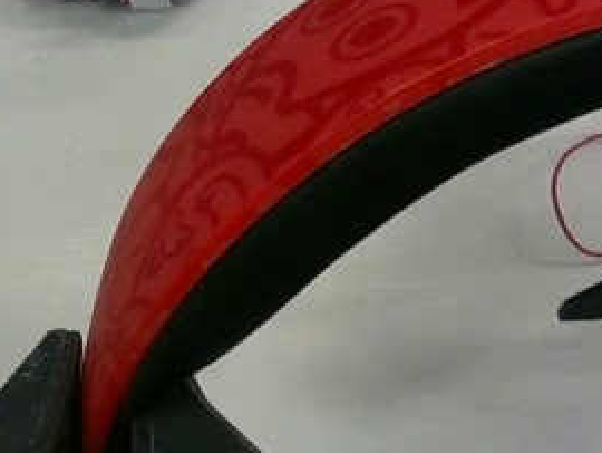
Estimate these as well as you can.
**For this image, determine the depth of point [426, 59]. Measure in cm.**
about 9.3 cm

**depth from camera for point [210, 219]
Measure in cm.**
about 9.9 cm

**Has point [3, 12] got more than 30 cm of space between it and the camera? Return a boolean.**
true

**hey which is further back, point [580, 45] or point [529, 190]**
point [529, 190]

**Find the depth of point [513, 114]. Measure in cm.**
about 9.4 cm

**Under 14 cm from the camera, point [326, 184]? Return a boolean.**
true

